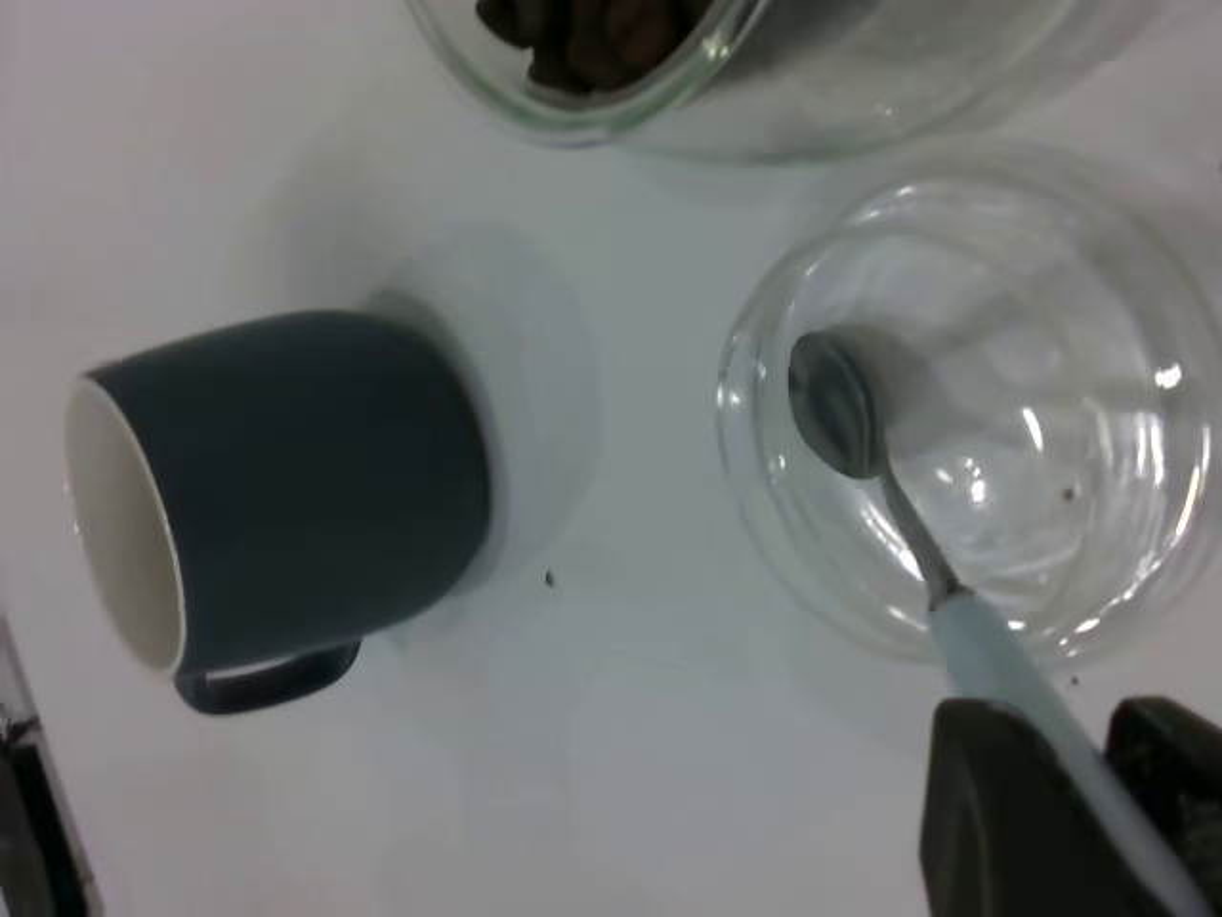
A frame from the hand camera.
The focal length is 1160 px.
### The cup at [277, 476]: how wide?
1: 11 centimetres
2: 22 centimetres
1

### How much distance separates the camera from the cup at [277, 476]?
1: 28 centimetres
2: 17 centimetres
1

